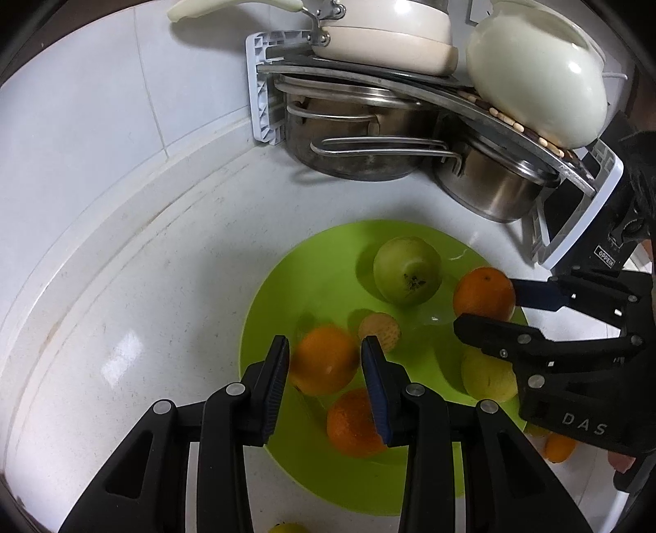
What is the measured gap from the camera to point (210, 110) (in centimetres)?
23.2

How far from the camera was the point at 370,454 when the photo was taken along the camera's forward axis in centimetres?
10.6

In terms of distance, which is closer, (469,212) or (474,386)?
(474,386)

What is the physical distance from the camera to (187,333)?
0.17 m

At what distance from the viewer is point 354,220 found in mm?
237

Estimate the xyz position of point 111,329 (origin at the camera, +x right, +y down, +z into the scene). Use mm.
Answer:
(-189, 45, 159)

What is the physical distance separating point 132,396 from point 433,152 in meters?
0.34

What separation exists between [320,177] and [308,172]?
18 mm

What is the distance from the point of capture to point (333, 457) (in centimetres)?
11.5

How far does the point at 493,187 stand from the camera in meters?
0.22

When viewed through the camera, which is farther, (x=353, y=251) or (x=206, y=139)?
(x=206, y=139)

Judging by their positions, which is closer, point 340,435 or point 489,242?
point 340,435

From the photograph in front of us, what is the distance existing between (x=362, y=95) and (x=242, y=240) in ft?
0.56

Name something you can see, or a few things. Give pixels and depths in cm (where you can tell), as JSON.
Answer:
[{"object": "white ceramic pot", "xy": [533, 70]}, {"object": "larger orange", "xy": [484, 293], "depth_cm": 11.9}, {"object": "corner rack", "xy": [263, 90], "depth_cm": 23.6}, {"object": "yellow fruit", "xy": [486, 379], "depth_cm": 11.7}, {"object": "small tan fruit", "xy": [380, 331]}, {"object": "lime-green plate", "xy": [279, 312], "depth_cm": 16.4}]

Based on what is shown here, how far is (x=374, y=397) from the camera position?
0.266 feet

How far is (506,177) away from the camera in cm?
20.1

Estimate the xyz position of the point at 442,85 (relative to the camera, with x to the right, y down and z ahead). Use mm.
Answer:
(110, -181, 166)

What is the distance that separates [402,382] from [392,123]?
0.749 feet
